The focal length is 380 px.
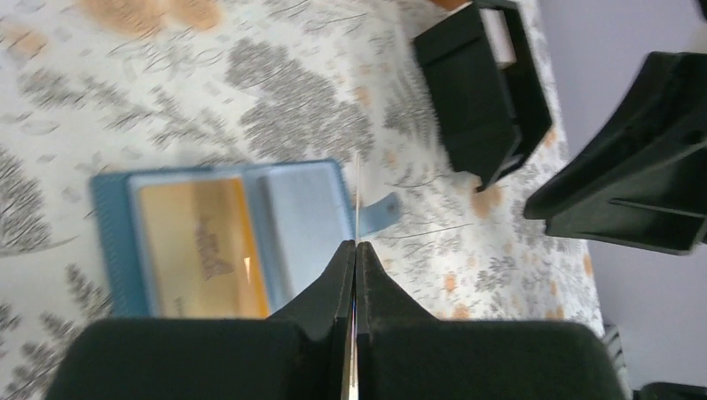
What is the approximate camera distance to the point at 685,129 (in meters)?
0.183

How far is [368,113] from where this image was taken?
32.6 cm

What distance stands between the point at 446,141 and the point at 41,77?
31.9 cm

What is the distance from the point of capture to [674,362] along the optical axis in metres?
0.634

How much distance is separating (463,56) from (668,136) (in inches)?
8.08

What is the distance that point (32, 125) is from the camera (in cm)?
16.9

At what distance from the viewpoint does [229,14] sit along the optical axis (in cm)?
24.9

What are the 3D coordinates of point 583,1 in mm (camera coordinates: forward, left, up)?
(724, -447, 387)

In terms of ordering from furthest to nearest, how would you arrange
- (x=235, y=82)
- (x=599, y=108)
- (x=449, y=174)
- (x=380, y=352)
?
(x=599, y=108)
(x=449, y=174)
(x=235, y=82)
(x=380, y=352)

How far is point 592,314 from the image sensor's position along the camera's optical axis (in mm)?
621

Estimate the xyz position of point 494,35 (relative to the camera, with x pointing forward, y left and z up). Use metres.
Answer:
(0.350, -0.131, 0.153)

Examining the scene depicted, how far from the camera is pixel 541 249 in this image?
0.527 metres

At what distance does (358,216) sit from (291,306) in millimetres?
208

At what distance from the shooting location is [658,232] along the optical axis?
0.202 meters

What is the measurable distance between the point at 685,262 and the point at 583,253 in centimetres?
16.1

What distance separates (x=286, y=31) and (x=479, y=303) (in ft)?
1.023

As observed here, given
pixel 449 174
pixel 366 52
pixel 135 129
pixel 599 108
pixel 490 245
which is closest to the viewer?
pixel 135 129

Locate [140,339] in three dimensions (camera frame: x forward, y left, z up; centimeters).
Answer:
(3.2, 1.8, -1.2)

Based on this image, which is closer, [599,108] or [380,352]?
[380,352]

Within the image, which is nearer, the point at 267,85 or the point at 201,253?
the point at 201,253

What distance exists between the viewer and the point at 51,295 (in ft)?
0.532

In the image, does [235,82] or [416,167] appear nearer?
[235,82]

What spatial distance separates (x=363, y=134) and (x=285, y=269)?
13.8 cm
